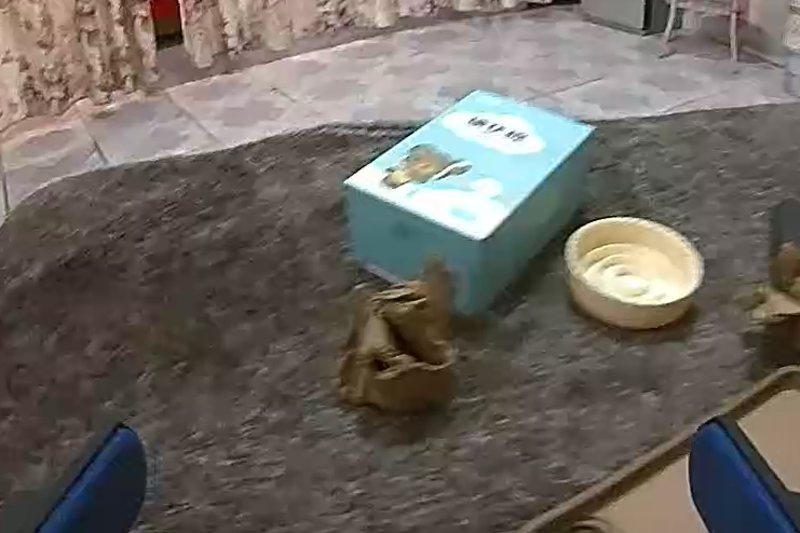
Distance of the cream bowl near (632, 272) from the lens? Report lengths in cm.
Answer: 29cm
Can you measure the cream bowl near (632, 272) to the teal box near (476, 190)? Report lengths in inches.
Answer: 3in
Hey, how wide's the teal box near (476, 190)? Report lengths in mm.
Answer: 80mm
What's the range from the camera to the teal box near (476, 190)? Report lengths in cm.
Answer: 28cm
